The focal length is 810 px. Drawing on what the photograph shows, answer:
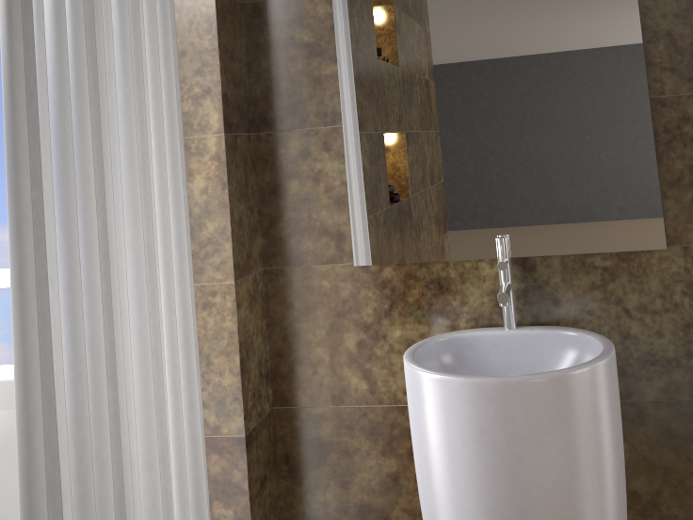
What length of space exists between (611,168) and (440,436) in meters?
0.75

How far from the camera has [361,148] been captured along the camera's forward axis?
6.89 feet

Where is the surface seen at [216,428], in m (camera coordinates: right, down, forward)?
(-0.31, 0.39, 2.09)

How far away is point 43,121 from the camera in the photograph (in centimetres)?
122

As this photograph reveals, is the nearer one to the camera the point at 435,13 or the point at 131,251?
the point at 131,251

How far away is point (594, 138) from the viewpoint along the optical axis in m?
1.96

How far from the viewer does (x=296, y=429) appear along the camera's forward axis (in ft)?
7.43

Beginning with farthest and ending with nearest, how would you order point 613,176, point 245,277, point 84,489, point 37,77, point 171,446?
point 245,277 > point 613,176 > point 171,446 > point 84,489 > point 37,77

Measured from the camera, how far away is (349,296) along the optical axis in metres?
2.18

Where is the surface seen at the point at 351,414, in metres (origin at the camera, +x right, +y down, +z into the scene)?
(0.01, 0.38, 2.22)

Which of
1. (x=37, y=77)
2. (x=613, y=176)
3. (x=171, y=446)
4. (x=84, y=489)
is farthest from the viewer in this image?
(x=613, y=176)

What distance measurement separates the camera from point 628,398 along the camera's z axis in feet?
6.72

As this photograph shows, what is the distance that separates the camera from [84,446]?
1.31 metres

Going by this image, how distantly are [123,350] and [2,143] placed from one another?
856 mm

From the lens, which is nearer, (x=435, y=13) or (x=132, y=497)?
(x=132, y=497)

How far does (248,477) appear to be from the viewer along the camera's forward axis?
2.09 metres

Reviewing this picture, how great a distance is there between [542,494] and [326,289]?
754 millimetres

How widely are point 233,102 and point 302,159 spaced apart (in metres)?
0.25

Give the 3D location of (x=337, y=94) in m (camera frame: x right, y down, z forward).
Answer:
(-0.02, -0.43, 2.10)

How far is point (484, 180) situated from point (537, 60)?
0.33 meters

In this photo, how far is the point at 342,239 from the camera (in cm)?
216

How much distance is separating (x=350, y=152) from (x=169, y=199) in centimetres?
62
